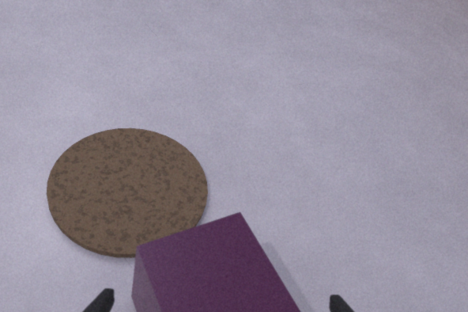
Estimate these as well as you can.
Tell me how the hand must move, in its own frame, to be at the coaster seen at (125, 190). Give it in cm.
Left 5.5 centimetres, up 1.1 centimetres and forward 8.3 centimetres
Which direction along the image's vertical axis must the gripper shift to point at pixel (190, 150)?
Up
Does the end effector need a leftward or rightward shift to align with pixel (427, 286)?
Right
